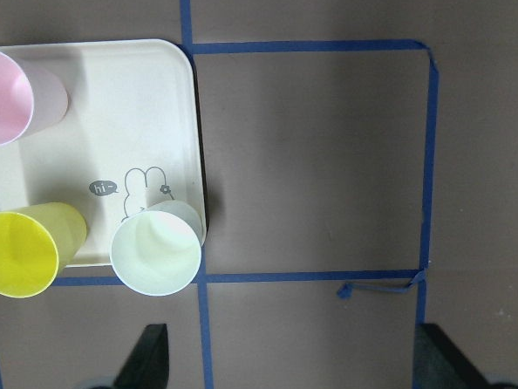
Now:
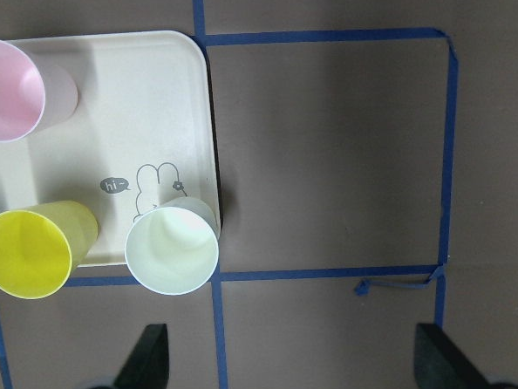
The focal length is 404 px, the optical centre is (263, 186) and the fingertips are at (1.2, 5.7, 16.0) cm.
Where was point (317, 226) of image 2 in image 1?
[302, 230]
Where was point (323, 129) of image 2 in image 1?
[308, 136]
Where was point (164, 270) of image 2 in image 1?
[149, 272]
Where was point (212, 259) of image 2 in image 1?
[196, 262]
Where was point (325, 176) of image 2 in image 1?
[309, 182]
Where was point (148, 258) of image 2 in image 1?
[134, 260]
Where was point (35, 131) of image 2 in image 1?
[25, 134]
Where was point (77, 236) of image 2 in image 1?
[65, 238]
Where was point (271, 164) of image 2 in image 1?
[256, 169]
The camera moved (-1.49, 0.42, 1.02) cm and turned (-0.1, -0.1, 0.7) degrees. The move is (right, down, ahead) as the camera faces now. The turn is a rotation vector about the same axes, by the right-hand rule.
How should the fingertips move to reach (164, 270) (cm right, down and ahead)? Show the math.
Match in image 1: (149, 272)
Lens distortion: small
Corrected for the turn = (149, 272) rotated by (0.1, 0.1, -0.7) degrees = (151, 273)
Shift in x = 151 - 164 = -13 px
Pixels from centre = 151 - 263 = -112 px
Depth = (focal length * move right - pixels from centre * move ahead) / shift = (404 * (-1.49) - (-112) * 1.02) / (-13) = (-601.96 - (-114.24)) / (-13) = -487.72 / (-13) = 37.5 cm
Right of the camera = (x - centre x) * depth / focal length = (164 - 263) * 37.5 / 404 = -9.2 cm
Down from the camera = (y - centre y) * depth / focal length = (270 - 186) * 37.5 / 404 = 7.8 cm
From the fingertips = (right, down, depth) - fingertips = (-9.2, 7.8, 37.5) - (1.2, 5.7, 16.0) = (-10.4, 2.1, 21.5) cm
Between the fingers? no
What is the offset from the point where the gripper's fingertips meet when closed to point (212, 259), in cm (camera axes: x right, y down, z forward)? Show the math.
Match in image 1: (196, 262)
Lens distortion: small, but the shift is too small to rely on once the turn is undone
Estimated depth ~ 34.7 cm
Right of the camera = (x - centre x) * depth / focal length = (212 - 263) * 34.7 / 404 = -4.4 cm
Down from the camera = (y - centre y) * depth / focal length = (259 - 186) * 34.7 / 404 = 6.3 cm
From the fingertips = (right, down, depth) - fingertips = (-4.4, 6.3, 34.7) - (1.2, 5.7, 16.0) = (-5.6, 0.6, 18.7) cm
Between the fingers? no
